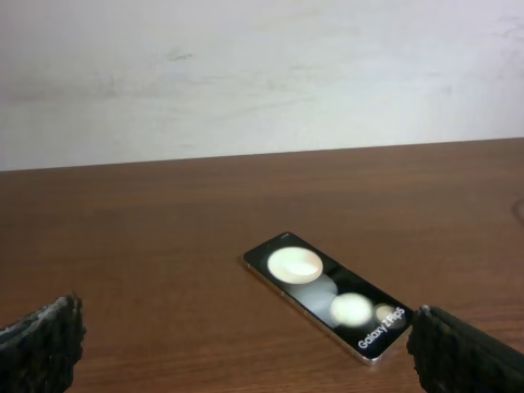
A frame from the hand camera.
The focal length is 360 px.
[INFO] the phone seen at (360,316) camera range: 12.1 inches
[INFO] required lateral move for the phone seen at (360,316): right
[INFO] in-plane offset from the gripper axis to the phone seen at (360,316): right 3.7 inches, down 6.1 inches
